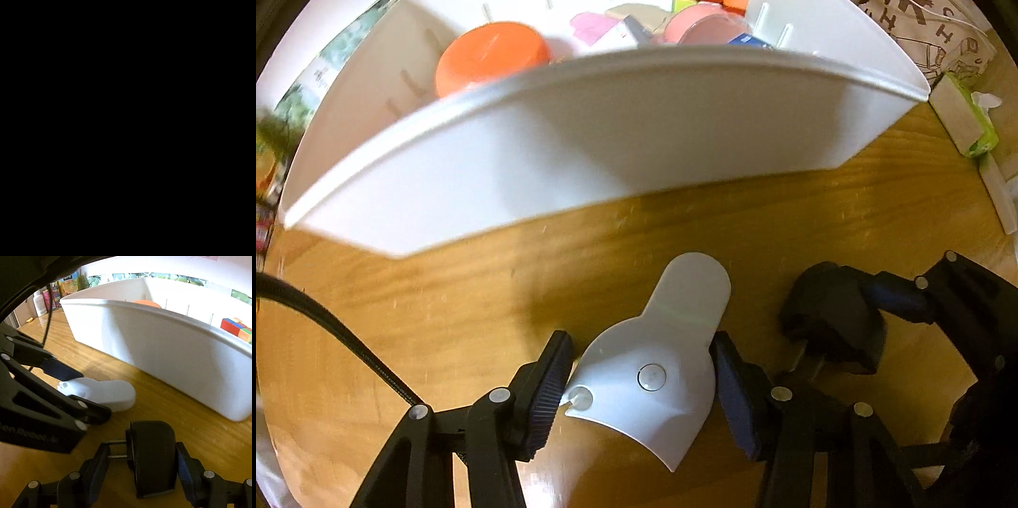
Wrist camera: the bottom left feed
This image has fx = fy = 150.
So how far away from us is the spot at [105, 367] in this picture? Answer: 20 centimetres
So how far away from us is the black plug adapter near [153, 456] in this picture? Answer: 9 centimetres
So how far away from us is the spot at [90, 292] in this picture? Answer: 25 centimetres
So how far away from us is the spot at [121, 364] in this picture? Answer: 20 centimetres
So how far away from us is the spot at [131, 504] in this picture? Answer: 9 centimetres
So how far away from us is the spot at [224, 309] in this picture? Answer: 24 centimetres
